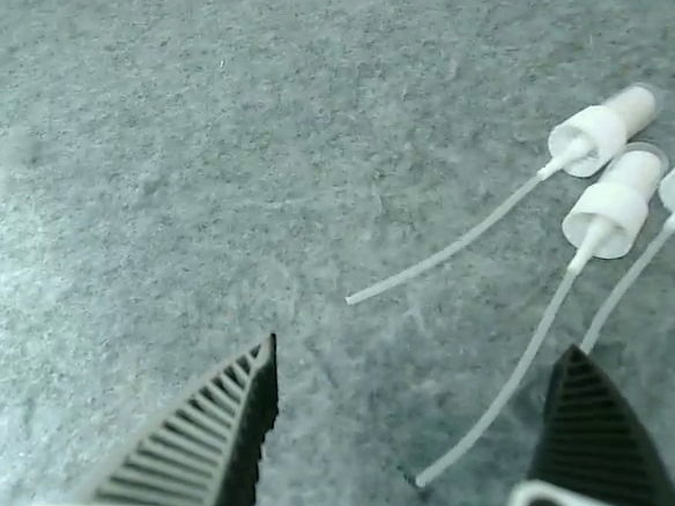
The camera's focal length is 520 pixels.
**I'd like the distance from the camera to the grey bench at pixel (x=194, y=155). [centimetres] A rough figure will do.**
Around 22 centimetres.

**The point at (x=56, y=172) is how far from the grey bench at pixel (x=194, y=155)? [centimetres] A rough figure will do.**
Around 6 centimetres.

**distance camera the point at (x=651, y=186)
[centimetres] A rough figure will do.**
Around 17 centimetres.

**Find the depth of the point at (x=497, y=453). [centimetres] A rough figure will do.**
Around 15 centimetres.

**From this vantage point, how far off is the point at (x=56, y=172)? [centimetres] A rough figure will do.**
Around 23 centimetres.

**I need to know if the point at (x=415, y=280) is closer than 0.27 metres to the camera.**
Yes.

